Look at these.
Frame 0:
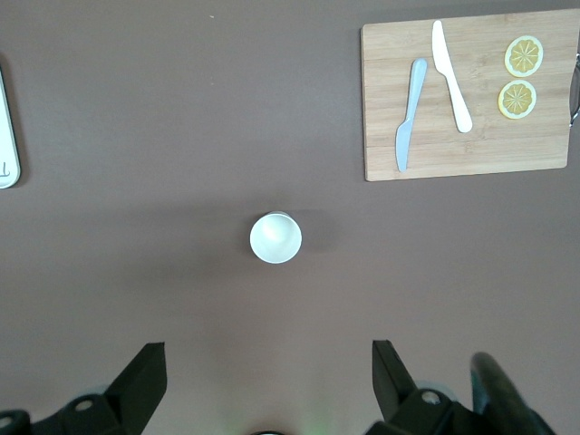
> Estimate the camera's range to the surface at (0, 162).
57.5 centimetres
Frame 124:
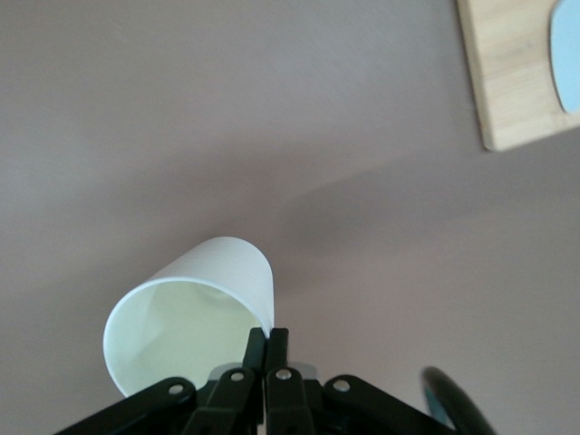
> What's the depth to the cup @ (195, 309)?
22.9 centimetres
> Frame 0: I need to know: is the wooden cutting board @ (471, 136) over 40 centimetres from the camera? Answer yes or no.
yes
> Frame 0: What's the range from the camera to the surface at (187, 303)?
63.1 centimetres
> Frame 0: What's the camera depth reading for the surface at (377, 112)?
55.6 centimetres
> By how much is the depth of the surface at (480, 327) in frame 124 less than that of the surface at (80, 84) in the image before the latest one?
22.9 centimetres
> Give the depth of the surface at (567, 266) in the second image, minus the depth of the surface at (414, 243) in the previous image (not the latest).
-30.2 centimetres
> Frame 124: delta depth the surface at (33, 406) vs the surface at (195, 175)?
6.7 centimetres
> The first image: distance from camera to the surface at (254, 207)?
59.8 centimetres
